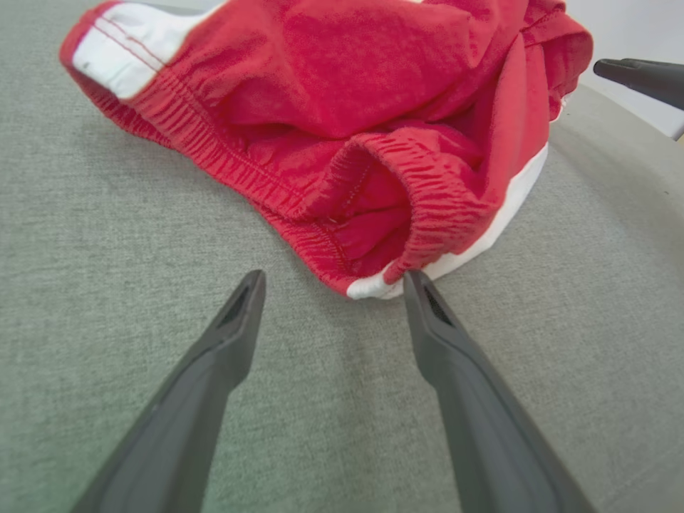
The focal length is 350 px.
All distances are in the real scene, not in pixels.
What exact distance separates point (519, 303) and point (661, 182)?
0.241 metres

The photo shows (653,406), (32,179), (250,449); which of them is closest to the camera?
(250,449)

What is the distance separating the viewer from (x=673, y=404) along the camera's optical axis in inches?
5.79

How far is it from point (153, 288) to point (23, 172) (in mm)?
71

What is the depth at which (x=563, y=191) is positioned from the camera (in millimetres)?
220

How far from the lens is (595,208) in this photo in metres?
0.219

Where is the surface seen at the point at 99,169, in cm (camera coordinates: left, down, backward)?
(9.4, -3.4, -12.7)

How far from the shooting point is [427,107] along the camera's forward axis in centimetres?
16.7

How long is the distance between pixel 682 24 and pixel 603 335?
3.100 feet

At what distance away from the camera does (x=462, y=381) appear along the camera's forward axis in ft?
0.230

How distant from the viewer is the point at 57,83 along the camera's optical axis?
152 millimetres

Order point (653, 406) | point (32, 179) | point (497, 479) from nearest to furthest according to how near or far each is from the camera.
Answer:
point (497, 479) < point (32, 179) < point (653, 406)

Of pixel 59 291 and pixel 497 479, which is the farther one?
pixel 59 291

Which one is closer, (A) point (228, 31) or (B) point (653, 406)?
(A) point (228, 31)

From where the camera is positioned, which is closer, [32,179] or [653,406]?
[32,179]

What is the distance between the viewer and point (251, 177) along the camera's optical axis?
13.8cm

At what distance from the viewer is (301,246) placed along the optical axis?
0.419 feet

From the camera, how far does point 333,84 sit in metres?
0.142

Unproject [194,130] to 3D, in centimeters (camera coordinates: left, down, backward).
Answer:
(5.4, -4.6, -12.2)

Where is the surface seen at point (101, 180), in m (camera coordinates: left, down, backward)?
(0.091, -0.029, -0.124)

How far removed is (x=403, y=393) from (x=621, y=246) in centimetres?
17.4

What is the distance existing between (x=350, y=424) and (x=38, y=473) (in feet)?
0.260

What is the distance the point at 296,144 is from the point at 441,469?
0.131 m
